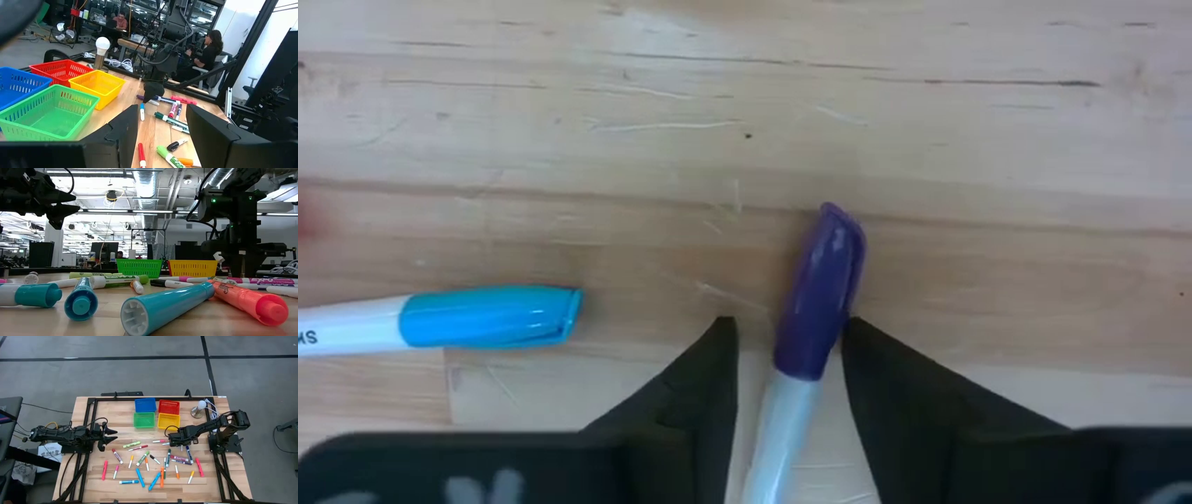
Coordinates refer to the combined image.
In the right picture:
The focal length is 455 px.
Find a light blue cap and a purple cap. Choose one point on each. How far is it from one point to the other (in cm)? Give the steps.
Light blue cap: at (487, 316), depth ≈ 9.8 cm
Purple cap: at (822, 287), depth ≈ 9.8 cm
Gap in the image plane ≈ 7.3 cm
Depth gap = 9.8 - 9.8 = 0.0 cm
Straight-line distance = sqrt(gap in the image plane^2 + depth gap^2) = sqrt(7.3^2 + 0.0^2) = 7.3 cm
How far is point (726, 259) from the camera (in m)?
0.104
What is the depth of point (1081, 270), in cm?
10.4
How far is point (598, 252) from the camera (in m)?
0.104
